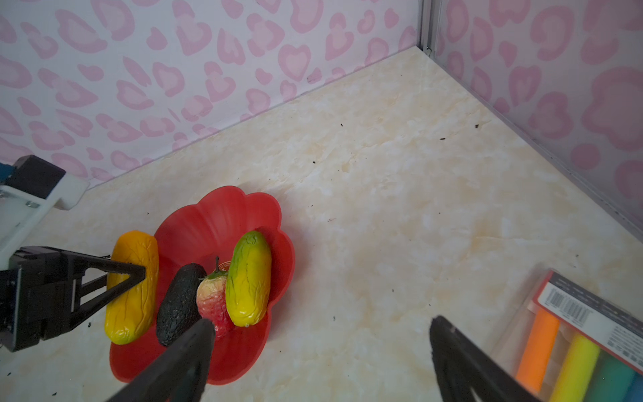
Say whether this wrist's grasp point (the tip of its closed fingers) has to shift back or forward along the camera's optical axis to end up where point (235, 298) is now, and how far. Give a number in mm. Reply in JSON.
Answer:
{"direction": "forward", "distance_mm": 145}

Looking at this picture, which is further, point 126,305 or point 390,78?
point 390,78

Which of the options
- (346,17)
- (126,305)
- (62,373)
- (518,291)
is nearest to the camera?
(518,291)

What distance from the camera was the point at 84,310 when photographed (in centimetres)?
21.4

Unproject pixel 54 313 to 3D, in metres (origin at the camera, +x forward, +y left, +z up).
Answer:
(0.193, 0.228, -0.090)

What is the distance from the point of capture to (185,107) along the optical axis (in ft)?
1.714

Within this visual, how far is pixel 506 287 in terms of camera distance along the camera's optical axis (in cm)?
23.4

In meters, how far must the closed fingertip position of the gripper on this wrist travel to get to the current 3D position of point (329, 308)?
0.190

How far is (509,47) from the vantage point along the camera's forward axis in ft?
1.167

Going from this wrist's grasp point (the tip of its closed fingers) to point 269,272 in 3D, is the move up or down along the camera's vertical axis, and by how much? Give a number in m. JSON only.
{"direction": "down", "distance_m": 0.031}

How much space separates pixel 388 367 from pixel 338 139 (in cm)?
32.6

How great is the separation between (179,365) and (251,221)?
0.923ft

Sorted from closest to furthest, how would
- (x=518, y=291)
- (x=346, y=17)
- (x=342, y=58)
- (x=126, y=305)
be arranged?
(x=518, y=291), (x=126, y=305), (x=346, y=17), (x=342, y=58)

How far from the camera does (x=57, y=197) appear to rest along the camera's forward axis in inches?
8.21

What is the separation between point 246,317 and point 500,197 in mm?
327

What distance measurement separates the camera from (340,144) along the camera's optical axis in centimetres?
40.8

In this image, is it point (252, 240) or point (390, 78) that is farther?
point (390, 78)

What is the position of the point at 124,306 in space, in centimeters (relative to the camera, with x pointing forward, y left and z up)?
(25.7, 22.3, -11.2)

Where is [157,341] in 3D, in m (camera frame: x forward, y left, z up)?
(0.285, 0.205, -0.166)

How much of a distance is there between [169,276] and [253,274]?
175 mm

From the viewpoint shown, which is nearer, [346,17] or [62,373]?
[62,373]

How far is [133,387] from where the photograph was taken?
0.202 feet

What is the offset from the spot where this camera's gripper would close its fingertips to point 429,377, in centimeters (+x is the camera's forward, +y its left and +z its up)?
(12.1, -10.6, -10.7)

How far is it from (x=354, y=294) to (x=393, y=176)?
172mm

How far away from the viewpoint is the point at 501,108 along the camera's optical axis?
15.98 inches

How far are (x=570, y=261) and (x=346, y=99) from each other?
40.4cm

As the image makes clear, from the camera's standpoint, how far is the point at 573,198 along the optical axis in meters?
0.259
